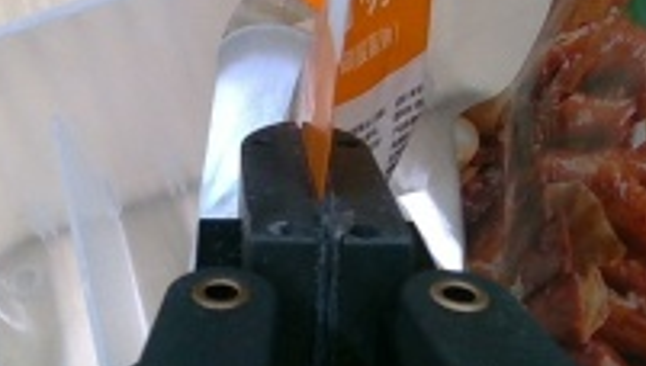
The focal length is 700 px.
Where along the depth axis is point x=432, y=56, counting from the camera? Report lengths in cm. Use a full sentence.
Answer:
From the lens, point x=432, y=56 is about 27.0cm away.
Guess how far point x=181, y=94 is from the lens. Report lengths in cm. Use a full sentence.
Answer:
Along the camera's viewing axis, point x=181, y=94 is 22.9cm out.
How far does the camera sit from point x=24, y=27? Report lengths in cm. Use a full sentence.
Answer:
The camera is separated from point x=24, y=27 by 18.6cm.
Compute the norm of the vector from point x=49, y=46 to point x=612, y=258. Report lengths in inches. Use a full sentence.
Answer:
The distance separating point x=49, y=46 and point x=612, y=258 is roughly 6.1in.
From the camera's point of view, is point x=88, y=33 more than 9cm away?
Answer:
Yes.
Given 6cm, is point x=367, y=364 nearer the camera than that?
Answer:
No.
